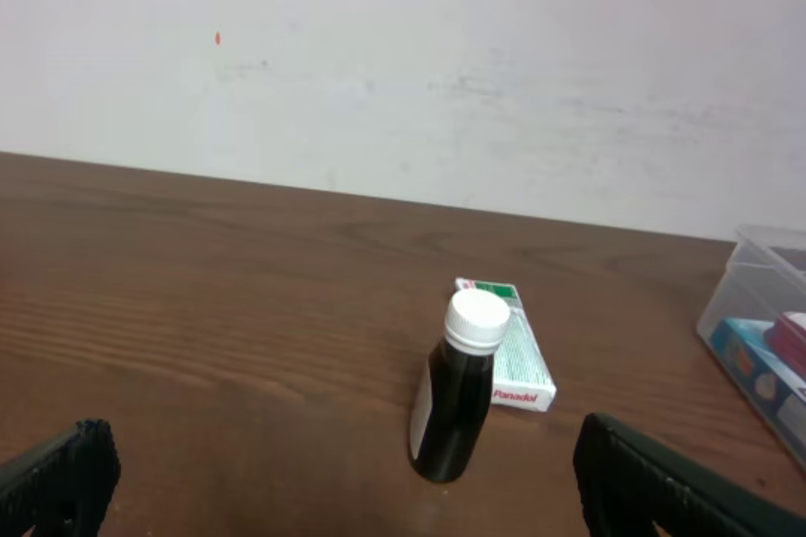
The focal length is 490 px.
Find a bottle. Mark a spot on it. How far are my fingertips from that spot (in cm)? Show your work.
Where the fingertips would meet: pixel (330, 441), depth ≈ 9.5 cm
Bottle: pixel (453, 403), depth ≈ 24.7 cm
Forward = object depth − fingertip depth = 24.7 − 9.5 = 15.2 cm
Right of the fingertips ≈ 6.1 cm
Down from the fingertips ≈ 3.5 cm
Distance = √(forward² + right² + down²) = √(15.2² + 6.1² + 3.5²) = 16.7 cm
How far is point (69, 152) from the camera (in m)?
0.637
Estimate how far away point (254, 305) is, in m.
0.408
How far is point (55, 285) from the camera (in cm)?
40.7
